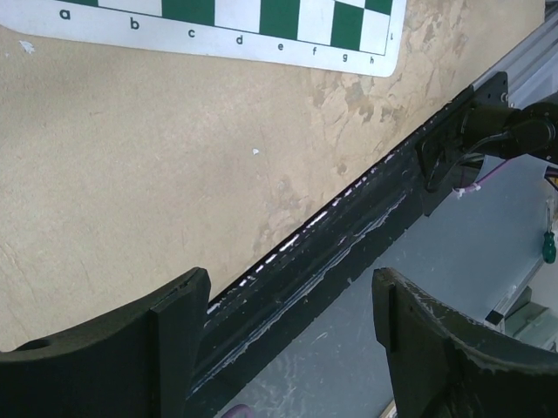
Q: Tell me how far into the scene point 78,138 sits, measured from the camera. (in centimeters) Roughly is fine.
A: 25 centimeters
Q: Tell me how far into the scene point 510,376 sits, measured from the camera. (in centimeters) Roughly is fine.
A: 5 centimeters
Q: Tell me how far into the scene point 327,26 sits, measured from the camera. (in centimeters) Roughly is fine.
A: 33 centimeters
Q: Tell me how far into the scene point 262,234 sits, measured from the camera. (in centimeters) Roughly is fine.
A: 36 centimeters
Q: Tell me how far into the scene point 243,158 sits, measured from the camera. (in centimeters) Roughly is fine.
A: 32 centimeters
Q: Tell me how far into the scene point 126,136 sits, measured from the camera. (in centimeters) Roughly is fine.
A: 27 centimeters
